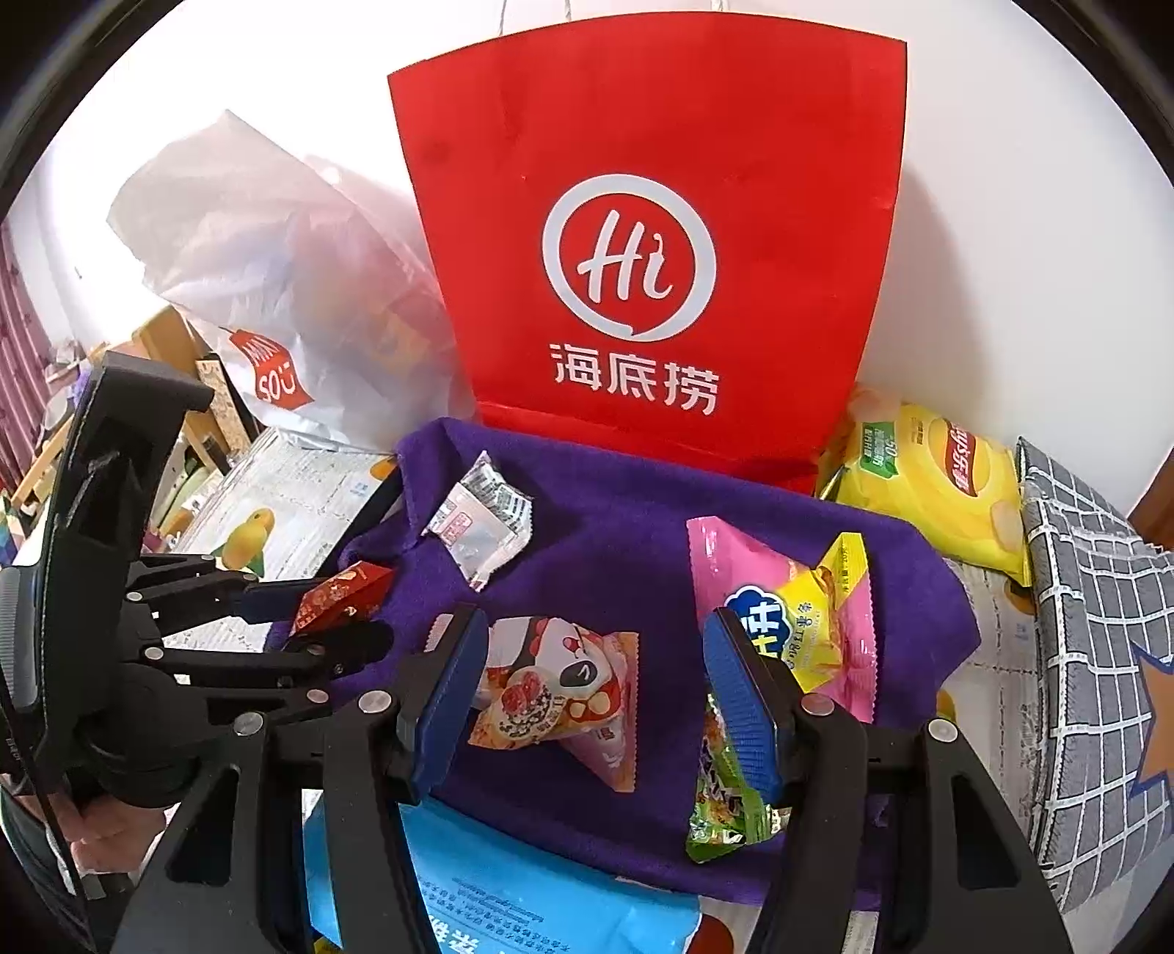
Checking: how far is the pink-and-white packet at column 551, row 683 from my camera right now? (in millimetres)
150 millimetres.

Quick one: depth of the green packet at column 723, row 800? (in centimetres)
13.8 centimetres.

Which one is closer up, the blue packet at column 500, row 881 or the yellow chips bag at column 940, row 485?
The blue packet.

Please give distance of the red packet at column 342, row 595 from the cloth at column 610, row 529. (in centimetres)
16.2 centimetres.

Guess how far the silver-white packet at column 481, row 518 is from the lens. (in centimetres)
25.7 centimetres.

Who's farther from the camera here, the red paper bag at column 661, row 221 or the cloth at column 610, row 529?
The cloth.

